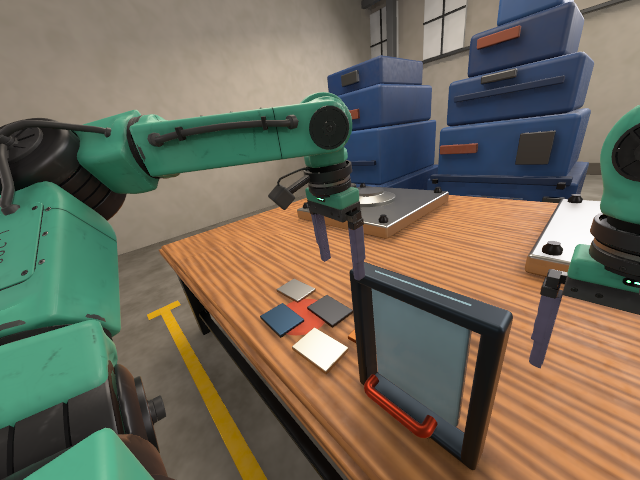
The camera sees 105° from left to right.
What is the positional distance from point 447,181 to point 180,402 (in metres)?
3.37

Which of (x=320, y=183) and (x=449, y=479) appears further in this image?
(x=449, y=479)

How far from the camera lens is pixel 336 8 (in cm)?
577.2

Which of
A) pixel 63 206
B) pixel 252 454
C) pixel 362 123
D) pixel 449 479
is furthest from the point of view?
pixel 362 123

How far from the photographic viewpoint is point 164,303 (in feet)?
8.21

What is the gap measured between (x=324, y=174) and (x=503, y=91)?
3.10 meters

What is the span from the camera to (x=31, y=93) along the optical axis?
305.9cm

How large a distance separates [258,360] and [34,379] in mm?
682

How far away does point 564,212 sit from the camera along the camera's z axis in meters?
1.20

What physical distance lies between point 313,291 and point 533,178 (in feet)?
8.97

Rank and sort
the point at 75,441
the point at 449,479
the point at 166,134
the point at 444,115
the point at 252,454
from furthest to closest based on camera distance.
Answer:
the point at 444,115, the point at 252,454, the point at 449,479, the point at 166,134, the point at 75,441

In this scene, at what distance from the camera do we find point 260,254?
1409 mm

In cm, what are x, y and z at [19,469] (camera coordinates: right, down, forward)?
(-13.6, 10.4, 11.0)

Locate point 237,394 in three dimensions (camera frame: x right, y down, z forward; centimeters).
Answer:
(-49.8, 93.2, 147.7)

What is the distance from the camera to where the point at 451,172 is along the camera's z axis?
3051 mm

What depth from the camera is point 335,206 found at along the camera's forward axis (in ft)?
1.13

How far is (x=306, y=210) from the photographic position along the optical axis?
1838 mm

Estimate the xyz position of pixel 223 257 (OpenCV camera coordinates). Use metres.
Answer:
(-0.567, 0.103, 1.438)

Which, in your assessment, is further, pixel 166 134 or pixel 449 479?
pixel 449 479

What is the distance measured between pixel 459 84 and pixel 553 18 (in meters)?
0.79

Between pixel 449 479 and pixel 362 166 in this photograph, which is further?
pixel 362 166

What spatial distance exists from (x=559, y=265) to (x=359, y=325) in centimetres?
81.6

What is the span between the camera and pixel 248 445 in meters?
1.22
